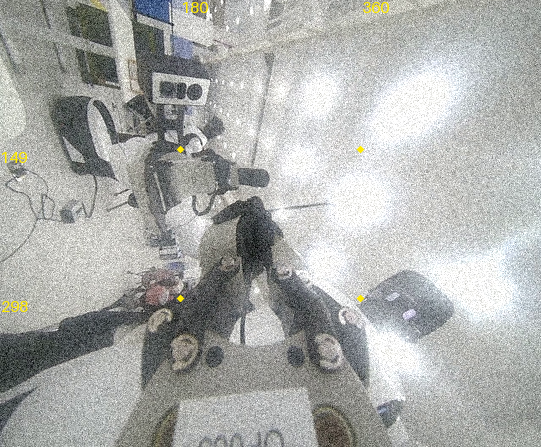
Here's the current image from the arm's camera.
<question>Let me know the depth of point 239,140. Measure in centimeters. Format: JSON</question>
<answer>{"result_cm": 649}</answer>
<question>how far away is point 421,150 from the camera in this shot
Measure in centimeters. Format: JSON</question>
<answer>{"result_cm": 302}</answer>
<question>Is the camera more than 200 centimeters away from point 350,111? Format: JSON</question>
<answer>{"result": true}</answer>
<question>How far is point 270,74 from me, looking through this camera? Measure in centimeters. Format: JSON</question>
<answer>{"result_cm": 530}</answer>
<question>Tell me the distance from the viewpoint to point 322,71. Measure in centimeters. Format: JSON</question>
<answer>{"result_cm": 418}</answer>
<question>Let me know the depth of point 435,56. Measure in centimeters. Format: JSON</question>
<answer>{"result_cm": 287}</answer>
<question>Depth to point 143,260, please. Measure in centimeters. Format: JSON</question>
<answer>{"result_cm": 413}</answer>
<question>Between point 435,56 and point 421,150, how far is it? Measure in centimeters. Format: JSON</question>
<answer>{"result_cm": 139}</answer>
